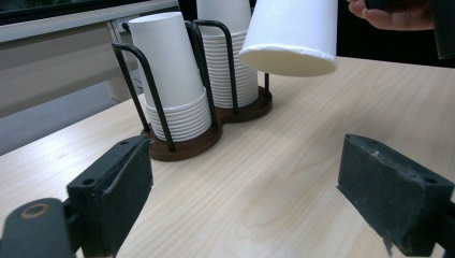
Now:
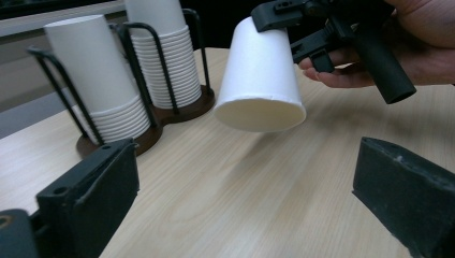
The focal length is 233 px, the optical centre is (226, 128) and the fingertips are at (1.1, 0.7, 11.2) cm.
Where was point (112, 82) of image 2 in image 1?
[184, 79]
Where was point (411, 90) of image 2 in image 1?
out of view
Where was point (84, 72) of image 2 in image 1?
[160, 68]
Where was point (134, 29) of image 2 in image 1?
[205, 27]
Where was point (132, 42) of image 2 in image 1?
[202, 40]
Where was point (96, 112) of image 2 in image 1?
[167, 107]
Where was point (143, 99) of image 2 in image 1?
[208, 97]
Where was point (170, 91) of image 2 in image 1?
[232, 91]
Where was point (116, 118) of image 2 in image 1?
[184, 115]
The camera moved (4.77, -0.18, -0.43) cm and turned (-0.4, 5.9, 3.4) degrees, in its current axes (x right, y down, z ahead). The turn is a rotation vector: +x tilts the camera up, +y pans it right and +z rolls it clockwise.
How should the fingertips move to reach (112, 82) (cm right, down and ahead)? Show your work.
Match in image 1: (184, 79)
Lens distortion: small
Without the rotation = (184, 79) rotated by (0.4, -5.9, -3.4) degrees = (156, 79)
Shift in x = 156 - 112 = 44 px
Pixels from centre = 156 - 226 = -70 px
Depth = (focal length · move right - pixels from centre · move ahead) / shift = (233 · 4.77 - (-70) · (-0.43)) / 44 = (1111.41 - 30.1) / 44 = 1081.31 / 44 = 24.6 cm
Right of the camera = (x - centre x) · depth / focal length = (112 - 226) · 24.6 / 233 = -12.0 cm
Down from the camera = (y - centre y) · depth / focal length = (82 - 128) · 24.6 / 233 = -4.9 cm
Offset = (right, down, depth) - fingertips = (-12.0, -4.9, 24.6) - (1.1, 0.7, 11.2) = (-13.1, -5.6, 13.4) cm
Would the fingertips close on that exact spot? no
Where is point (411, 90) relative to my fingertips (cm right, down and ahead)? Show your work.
Match in image 1: out of view, so can't triangulate
Depth ≈ 20.2 cm
Right of the camera ≈ 16.2 cm
Down from the camera ≈ -3.3 cm
Offset = (right, down, depth) - fingertips = (16.2, -3.3, 20.2) - (1.1, 0.7, 11.2) = (15.1, -4.0, 9.0) cm
Would the fingertips close on that exact spot? no
